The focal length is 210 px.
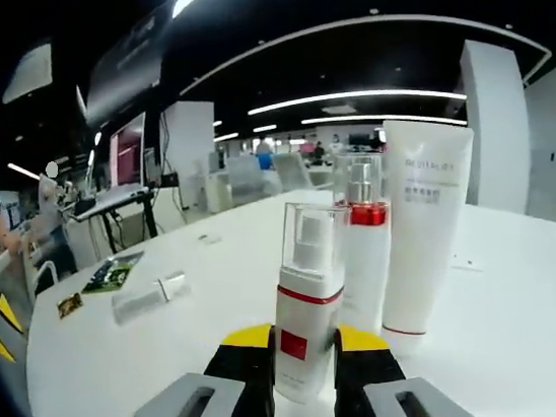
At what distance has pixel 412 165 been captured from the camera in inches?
4.12

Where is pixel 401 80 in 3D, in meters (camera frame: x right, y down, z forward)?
(2.256, -2.577, 3.111)

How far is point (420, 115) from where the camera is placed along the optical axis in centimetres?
394.7

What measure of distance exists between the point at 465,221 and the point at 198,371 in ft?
2.27

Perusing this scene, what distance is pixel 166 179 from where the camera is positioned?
4.03 m

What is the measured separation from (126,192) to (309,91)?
15.427 feet

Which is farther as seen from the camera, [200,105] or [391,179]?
[200,105]

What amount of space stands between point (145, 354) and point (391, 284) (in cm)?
24.4

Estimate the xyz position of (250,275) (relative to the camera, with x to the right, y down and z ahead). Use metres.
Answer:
(-0.043, 0.100, 0.310)

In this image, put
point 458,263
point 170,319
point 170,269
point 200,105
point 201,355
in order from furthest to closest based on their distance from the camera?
point 200,105 → point 170,269 → point 458,263 → point 170,319 → point 201,355

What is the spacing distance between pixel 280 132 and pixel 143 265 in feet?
17.44

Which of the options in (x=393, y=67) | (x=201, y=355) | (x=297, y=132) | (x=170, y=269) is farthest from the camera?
(x=297, y=132)

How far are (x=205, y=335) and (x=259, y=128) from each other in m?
5.43

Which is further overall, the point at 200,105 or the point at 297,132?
the point at 297,132

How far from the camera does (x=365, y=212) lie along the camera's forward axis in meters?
0.13

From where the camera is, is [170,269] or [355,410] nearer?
[355,410]

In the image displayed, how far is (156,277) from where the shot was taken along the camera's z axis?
31.5cm

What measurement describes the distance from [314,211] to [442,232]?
0.283 feet

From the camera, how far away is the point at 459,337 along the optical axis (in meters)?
0.12

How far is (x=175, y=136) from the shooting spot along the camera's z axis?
404.0 centimetres

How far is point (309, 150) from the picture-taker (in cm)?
520.7

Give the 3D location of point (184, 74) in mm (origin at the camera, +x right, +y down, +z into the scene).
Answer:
(-1745, -2420, 3037)

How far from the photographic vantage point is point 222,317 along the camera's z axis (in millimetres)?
219
